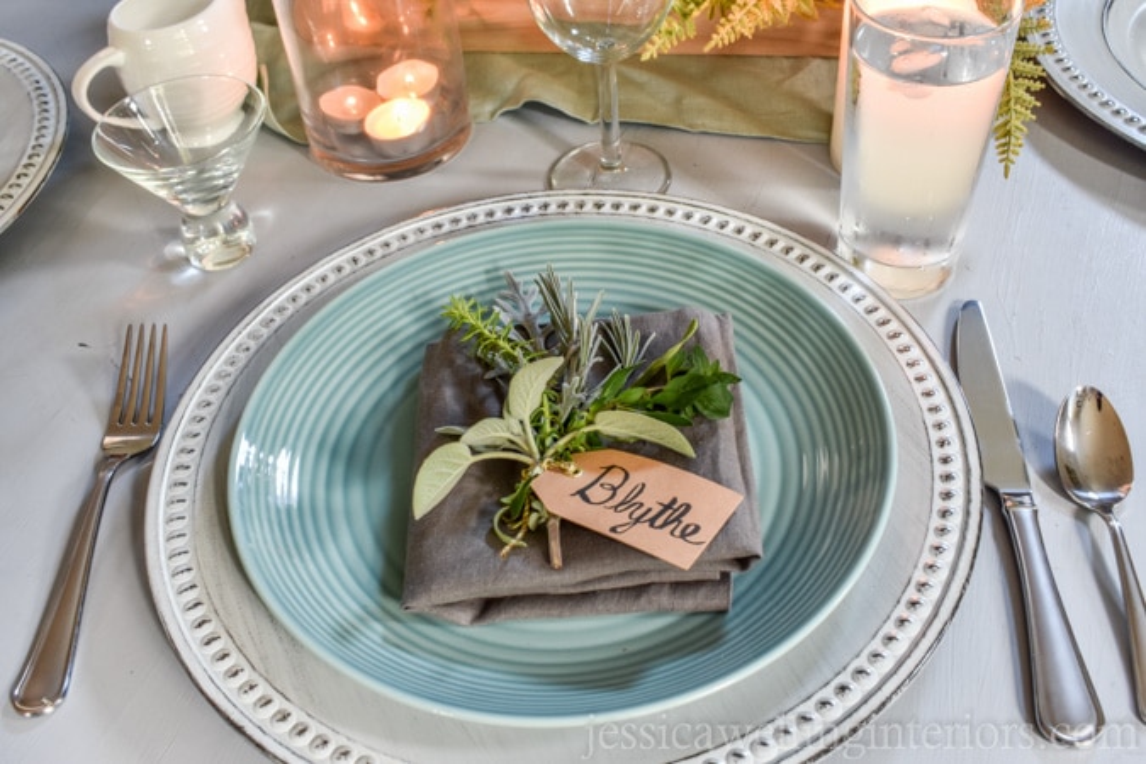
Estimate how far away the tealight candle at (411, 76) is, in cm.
86.2
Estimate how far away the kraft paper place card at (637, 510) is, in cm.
53.6
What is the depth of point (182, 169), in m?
0.791
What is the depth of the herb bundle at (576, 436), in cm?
57.1
